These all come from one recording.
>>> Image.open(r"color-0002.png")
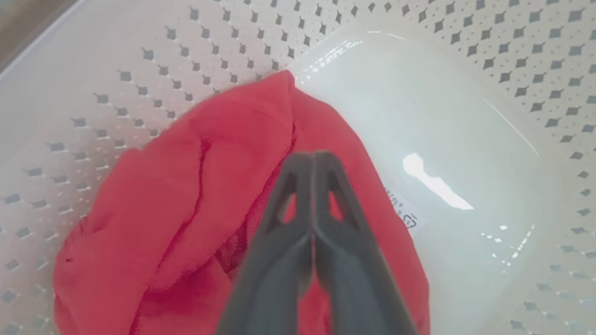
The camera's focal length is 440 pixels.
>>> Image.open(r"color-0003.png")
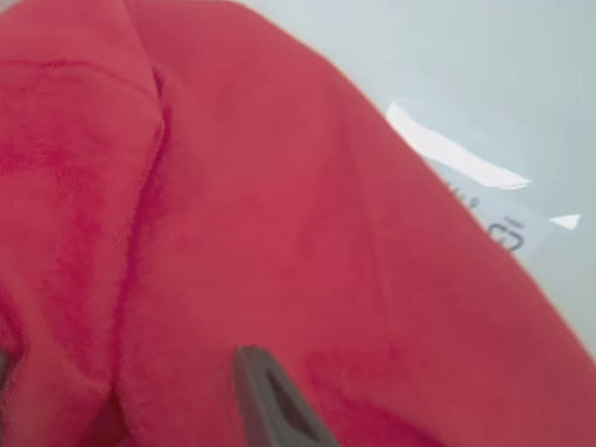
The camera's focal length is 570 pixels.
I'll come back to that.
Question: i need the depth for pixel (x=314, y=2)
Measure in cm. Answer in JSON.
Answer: {"answer_cm": 17.2}

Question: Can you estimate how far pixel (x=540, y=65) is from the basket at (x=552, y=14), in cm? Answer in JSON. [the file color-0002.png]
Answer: {"answer_cm": 2.9}

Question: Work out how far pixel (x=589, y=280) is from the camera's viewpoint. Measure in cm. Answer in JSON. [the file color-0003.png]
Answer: {"answer_cm": 16.0}

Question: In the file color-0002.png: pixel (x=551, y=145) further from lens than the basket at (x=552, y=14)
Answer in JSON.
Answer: {"answer": true}

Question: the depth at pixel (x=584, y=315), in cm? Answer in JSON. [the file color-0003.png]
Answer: {"answer_cm": 15.7}

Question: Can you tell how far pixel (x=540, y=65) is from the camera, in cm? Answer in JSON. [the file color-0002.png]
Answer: {"answer_cm": 19.6}

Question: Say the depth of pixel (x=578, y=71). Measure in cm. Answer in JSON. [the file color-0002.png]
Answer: {"answer_cm": 18.2}

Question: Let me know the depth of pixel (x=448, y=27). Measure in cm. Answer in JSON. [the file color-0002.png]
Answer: {"answer_cm": 22.3}

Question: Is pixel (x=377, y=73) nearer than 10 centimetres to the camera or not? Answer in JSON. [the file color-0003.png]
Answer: {"answer": false}

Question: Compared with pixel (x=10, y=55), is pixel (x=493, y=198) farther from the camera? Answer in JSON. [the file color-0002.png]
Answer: {"answer": true}

